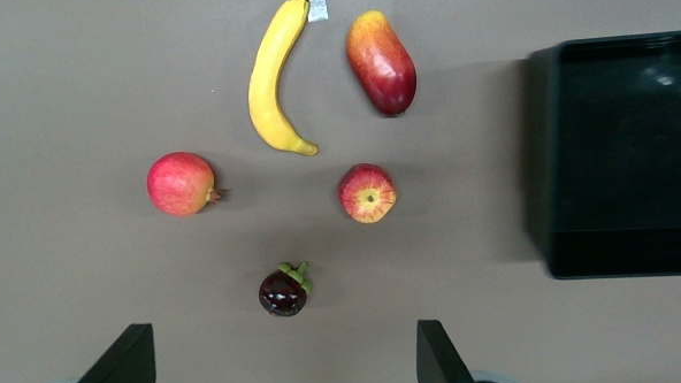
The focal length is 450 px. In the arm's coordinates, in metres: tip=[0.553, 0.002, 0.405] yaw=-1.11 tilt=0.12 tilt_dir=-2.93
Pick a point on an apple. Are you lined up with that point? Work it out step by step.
Apple: pixel (367, 196)
Going straight down, the gripper lands at: (317, 147)
Offset right in the image: about 0.059 m
Offset up in the image: about -0.048 m
Image right, in the arm's axes = (cos(yaw), sin(yaw)) = (cos(-1.11), sin(-1.11)) = (0.445, -0.896)
Image up, in the arm's axes = (-sin(yaw), cos(yaw)) = (0.896, 0.445)
Move = offset right * image right + offset up * image up = 0.059 * (0.445, -0.896) + (-0.048) * (0.896, 0.445) = (-0.017, -0.074) m
Goal = tip + move = (0.553, 0.002) + (-0.017, -0.074) = (0.536, -0.072) m
Length of the move = sqrt((-0.017)^2 + (-0.074)^2) = 0.076 m
Lined up (within 0.02 m)? 0.076 >= 0.02, so no
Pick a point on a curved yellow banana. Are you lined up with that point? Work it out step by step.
Curved yellow banana: pixel (270, 123)
Going straight down, the gripper lands at: (317, 147)
Offset right in the image: about -0.053 m
Offset up in the image: about 0.034 m
Image right, in the arm's axes = (cos(yaw), sin(yaw)) = (cos(-1.11), sin(-1.11)) = (0.445, -0.896)
Image up, in the arm's axes = (-sin(yaw), cos(yaw)) = (0.896, 0.445)
Move = offset right * image right + offset up * image up = -0.053 * (0.445, -0.896) + 0.034 * (0.896, 0.445) = (0.007, 0.063) m
Goal = tip + move = (0.553, 0.002) + (0.007, 0.063) = (0.560, 0.065) m
Length of the move = sqrt(0.007^2 + 0.063^2) = 0.063 m
Lined up (within 0.02 m)? 0.063 >= 0.02, so no
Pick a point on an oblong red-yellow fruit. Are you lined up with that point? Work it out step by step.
Oblong red-yellow fruit: pixel (380, 61)
Going straight down, the gripper lands at: (317, 147)
Offset right in the image: about 0.073 m
Offset up in the image: about 0.104 m
Image right, in the arm's axes = (cos(yaw), sin(yaw)) = (cos(-1.11), sin(-1.11)) = (0.445, -0.896)
Image up, in the arm's axes = (-sin(yaw), cos(yaw)) = (0.896, 0.445)
Move = offset right * image right + offset up * image up = 0.073 * (0.445, -0.896) + 0.104 * (0.896, 0.445) = (0.126, -0.019) m
Goal = tip + move = (0.553, 0.002) + (0.126, -0.019) = (0.679, -0.017) m
Length of the move = sqrt(0.126^2 + (-0.019)^2) = 0.127 m
Lined up (within 0.02 m)? 0.127 >= 0.02, so no
